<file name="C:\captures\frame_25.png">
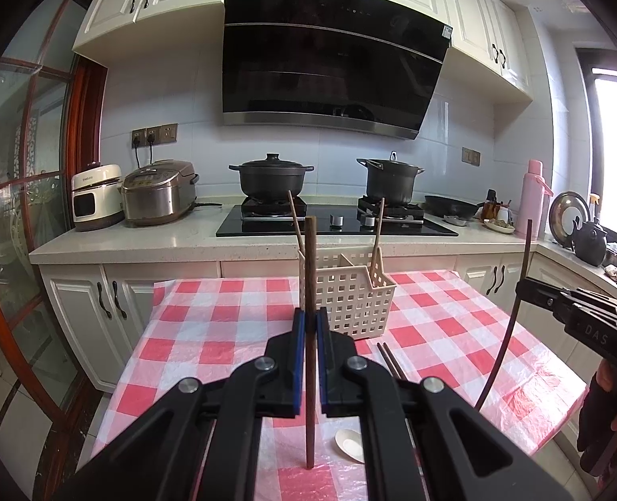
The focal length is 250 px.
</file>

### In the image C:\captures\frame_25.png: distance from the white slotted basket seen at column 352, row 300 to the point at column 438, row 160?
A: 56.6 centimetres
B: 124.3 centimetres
B

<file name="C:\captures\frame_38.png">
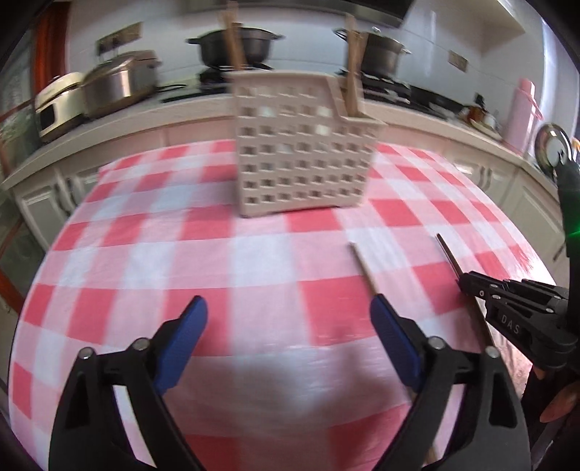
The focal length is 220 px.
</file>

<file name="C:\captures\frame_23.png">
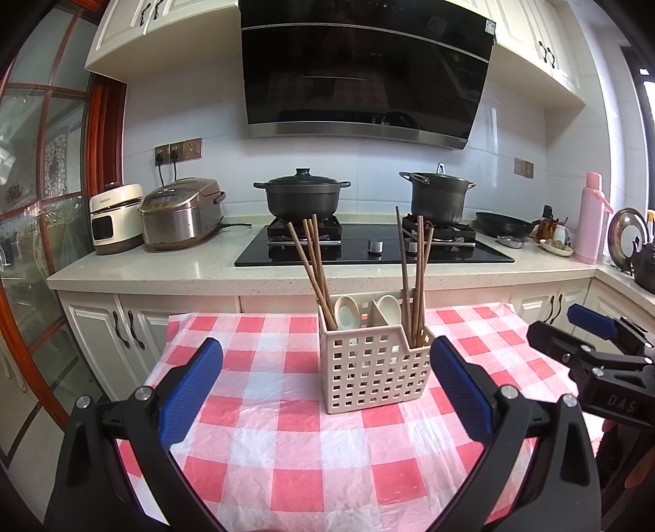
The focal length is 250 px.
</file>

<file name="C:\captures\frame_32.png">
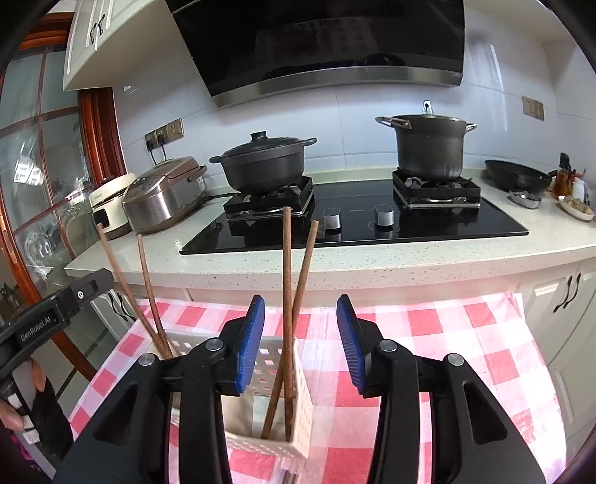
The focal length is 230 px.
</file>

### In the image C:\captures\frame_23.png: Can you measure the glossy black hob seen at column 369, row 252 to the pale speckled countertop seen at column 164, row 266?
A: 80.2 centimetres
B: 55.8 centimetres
B

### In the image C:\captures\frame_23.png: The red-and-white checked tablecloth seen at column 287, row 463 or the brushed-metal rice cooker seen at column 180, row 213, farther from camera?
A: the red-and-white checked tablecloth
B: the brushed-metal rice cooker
B

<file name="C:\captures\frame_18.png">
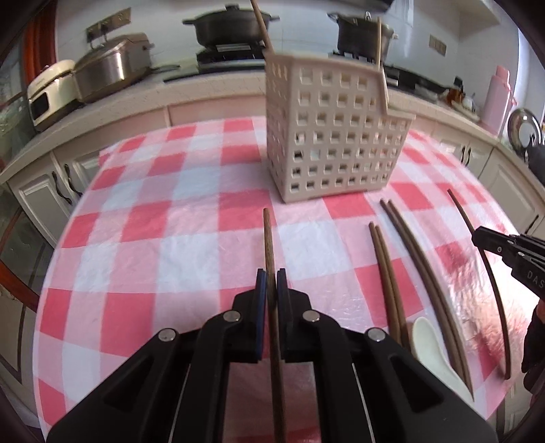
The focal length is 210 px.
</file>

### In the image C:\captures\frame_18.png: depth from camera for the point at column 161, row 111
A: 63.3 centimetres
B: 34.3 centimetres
B

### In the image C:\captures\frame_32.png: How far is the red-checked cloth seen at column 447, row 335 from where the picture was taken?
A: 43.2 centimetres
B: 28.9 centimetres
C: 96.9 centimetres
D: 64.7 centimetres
B

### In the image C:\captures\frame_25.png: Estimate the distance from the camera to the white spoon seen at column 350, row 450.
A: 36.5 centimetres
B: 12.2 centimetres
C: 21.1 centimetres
C

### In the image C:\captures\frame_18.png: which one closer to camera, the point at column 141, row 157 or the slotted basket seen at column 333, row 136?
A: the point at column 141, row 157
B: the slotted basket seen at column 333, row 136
B

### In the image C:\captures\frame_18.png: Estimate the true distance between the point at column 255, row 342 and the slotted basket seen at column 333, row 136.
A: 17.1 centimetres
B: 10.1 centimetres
A

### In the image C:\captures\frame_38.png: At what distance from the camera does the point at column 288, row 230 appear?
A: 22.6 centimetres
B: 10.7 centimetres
A

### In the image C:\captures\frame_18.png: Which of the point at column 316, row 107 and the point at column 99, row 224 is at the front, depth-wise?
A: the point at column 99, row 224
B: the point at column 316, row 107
B

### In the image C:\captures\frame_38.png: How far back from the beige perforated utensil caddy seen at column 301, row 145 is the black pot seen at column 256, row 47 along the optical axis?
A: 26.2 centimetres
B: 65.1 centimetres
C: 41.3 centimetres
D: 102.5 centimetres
A

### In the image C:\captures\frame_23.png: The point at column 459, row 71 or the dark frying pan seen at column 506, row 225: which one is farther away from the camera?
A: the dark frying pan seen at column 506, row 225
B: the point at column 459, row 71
A

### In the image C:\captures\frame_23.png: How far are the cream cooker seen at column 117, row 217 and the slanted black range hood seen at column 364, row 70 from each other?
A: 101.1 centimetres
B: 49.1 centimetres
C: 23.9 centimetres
A

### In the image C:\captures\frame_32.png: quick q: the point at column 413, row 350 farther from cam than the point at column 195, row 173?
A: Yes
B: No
B

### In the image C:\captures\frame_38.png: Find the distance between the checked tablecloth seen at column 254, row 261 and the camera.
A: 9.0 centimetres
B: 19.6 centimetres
B

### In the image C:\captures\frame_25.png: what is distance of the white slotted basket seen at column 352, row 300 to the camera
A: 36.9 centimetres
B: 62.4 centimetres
A

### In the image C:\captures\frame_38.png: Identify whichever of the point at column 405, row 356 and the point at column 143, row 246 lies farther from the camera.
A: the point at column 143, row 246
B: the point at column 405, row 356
A

